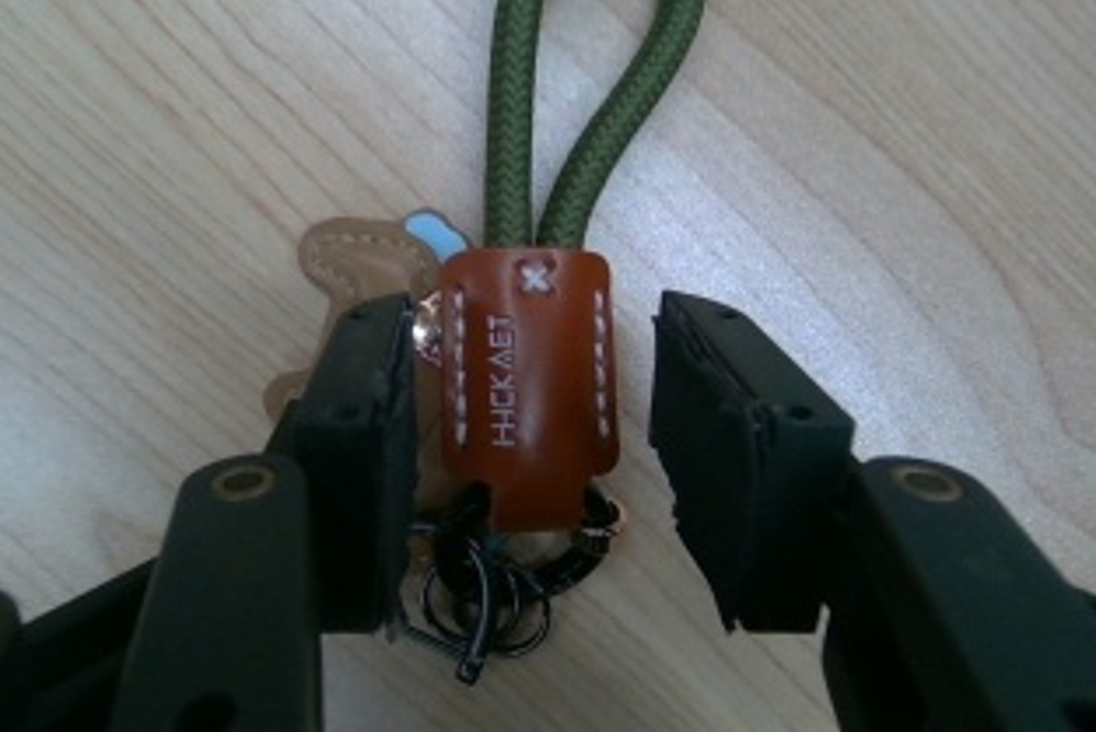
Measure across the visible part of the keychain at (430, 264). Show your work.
Real span ≈ 4.9 cm
Edges: (302, 244), (606, 293)
Span in the image = sqrt((606 - 302)^2 + (293 - 244)^2) = 308 px
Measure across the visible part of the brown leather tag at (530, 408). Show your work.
Real span ≈ 3.9 cm
Edges: (530, 250), (530, 530)
Span in the image = 530 - 250 = 280 px
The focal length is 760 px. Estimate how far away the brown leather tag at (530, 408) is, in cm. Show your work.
Depth = focal length * real span / span in the image = 760 * 3.9 / 280 = 10.6 cm
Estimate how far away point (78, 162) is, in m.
0.128
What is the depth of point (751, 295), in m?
0.125
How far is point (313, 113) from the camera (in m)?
0.127
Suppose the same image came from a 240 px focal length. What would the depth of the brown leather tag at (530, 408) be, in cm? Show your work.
Depth = focal length * real span / span in the image = 240 * 3.9 / 280 = 3.3 cm
